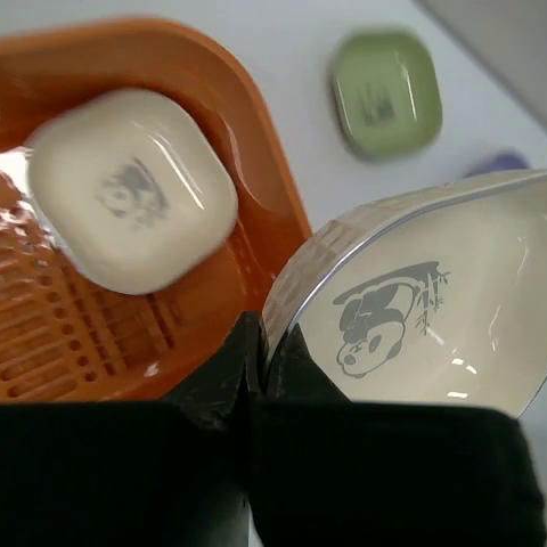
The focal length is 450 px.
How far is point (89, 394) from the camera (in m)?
0.40
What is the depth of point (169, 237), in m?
0.38
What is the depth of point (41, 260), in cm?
38.9
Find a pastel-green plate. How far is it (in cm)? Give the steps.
Location: (384, 76)
Opposite edges: (374, 32), (398, 154)
Apparent size = sqrt((398 - 374)^2 + (154 - 32)^2) = 124 px
Physical size ≈ 14.4 cm
Distance from the camera = focal length * physical size / apparent size = 450 * 14.4 / 124 = 52.3 cm
